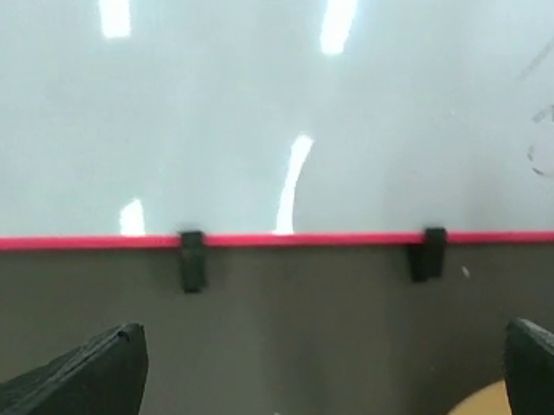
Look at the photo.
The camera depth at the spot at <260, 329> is 35.4 cm.
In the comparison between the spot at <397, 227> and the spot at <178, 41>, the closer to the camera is the spot at <178, 41>.
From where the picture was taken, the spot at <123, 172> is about 31.8 cm away.
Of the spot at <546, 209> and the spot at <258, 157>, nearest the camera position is the spot at <258, 157>.
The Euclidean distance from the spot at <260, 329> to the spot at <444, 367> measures 11.7 cm.
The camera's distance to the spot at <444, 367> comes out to 36.7 cm.
